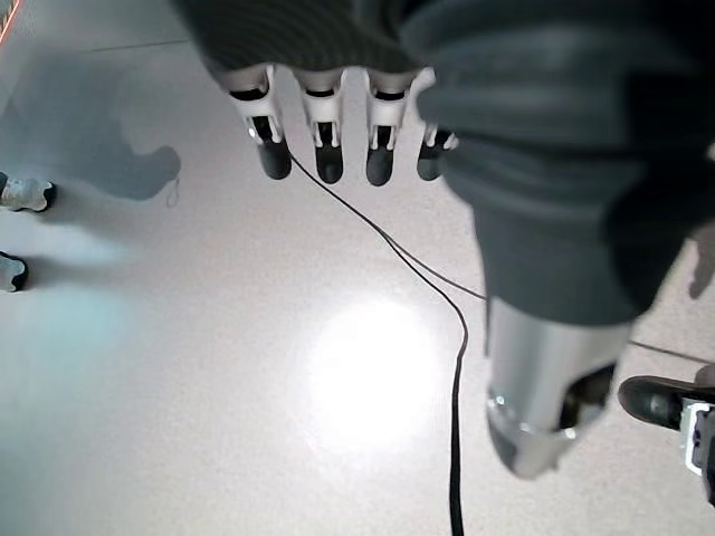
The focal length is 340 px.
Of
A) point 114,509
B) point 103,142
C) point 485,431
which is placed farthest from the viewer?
point 103,142

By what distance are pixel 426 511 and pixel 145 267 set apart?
2.717 ft

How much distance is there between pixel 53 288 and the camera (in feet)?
3.26

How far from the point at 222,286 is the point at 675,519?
32.85 inches

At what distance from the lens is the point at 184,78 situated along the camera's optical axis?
3.214ft

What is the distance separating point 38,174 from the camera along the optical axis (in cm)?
114.5

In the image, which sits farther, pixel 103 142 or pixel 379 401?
pixel 103 142

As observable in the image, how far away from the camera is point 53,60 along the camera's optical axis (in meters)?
1.27

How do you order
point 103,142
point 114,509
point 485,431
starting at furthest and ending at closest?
1. point 103,142
2. point 114,509
3. point 485,431

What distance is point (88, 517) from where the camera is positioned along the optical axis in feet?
2.53

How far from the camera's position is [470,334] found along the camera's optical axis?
57.1 cm

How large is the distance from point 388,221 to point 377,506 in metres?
0.50

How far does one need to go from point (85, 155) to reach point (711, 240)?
4.873 feet

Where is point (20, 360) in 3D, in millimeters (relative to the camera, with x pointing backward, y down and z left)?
(-976, 192, 932)

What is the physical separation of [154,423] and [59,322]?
0.46 meters

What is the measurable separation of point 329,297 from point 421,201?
256 mm

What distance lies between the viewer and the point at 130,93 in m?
1.05

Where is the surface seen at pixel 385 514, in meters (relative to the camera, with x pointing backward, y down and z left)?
(-0.560, 0.360, -0.055)

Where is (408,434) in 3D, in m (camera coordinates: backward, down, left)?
(-0.571, 0.237, -0.093)

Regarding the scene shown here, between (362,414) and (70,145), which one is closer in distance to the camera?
(362,414)

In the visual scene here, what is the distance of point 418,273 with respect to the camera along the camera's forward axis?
2.051 feet

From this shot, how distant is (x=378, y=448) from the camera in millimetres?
584

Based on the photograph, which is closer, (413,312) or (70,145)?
(413,312)
